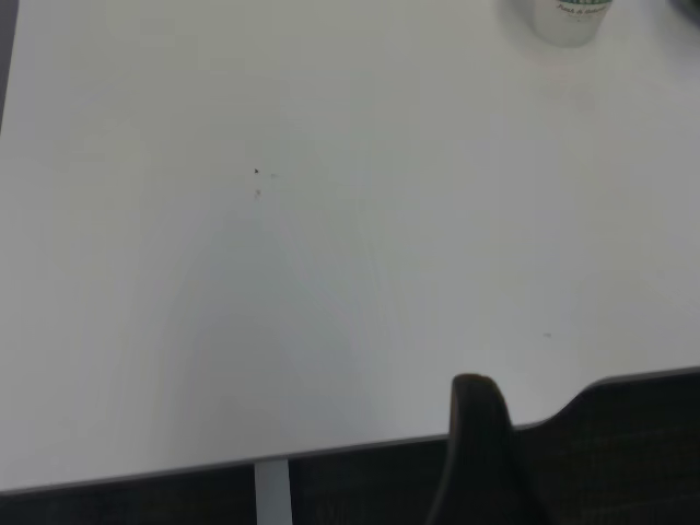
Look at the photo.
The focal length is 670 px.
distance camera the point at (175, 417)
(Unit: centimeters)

It's 48.3 cm away.

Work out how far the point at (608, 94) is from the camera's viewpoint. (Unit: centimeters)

That's 59.6 cm.

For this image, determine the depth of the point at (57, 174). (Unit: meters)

About 0.576 m from the camera.

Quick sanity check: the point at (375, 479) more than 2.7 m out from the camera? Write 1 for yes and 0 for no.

0

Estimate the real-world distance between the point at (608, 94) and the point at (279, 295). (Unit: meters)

0.340 m or so.

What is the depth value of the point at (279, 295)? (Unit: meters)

Close to 0.521 m.

